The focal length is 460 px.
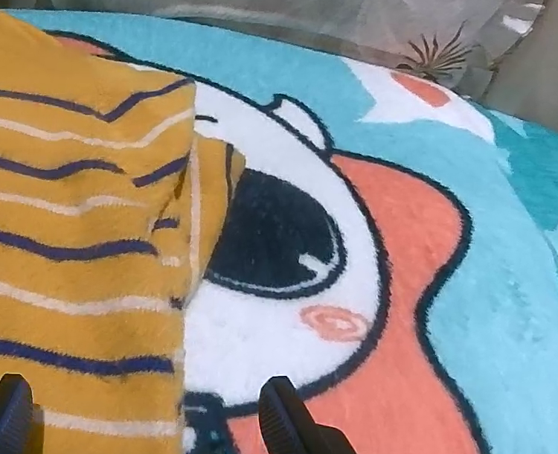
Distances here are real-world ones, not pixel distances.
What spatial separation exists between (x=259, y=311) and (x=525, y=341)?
0.196 meters

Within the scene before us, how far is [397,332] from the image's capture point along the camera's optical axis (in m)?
0.251

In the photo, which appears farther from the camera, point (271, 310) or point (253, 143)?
point (253, 143)

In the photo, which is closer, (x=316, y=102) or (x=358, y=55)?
(x=316, y=102)

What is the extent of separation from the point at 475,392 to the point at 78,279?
0.228 metres

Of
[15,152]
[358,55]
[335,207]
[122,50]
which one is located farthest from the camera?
[358,55]

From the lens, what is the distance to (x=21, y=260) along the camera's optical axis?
0.147 m

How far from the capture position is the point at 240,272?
0.786 feet

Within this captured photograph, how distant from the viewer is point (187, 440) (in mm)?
182

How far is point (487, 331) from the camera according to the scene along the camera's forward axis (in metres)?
0.272

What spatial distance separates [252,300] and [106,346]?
101mm

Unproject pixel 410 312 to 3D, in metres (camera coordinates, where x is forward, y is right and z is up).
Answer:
(0.261, 0.080, -0.048)

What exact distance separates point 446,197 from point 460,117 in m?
0.118

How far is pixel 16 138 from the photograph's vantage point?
0.177 metres

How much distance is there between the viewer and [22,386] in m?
0.095

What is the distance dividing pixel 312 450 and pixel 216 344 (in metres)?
0.133

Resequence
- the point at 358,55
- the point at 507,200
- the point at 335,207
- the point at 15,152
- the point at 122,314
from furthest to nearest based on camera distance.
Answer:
the point at 358,55 > the point at 507,200 > the point at 335,207 > the point at 15,152 > the point at 122,314

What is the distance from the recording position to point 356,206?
0.295m

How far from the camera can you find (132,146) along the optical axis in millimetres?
200

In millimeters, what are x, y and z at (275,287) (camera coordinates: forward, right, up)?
(241, -1, -32)

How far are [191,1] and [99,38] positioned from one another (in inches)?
3.31

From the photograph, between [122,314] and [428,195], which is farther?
[428,195]

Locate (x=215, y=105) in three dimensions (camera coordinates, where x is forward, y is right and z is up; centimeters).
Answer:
(31.3, -4.2, 8.6)
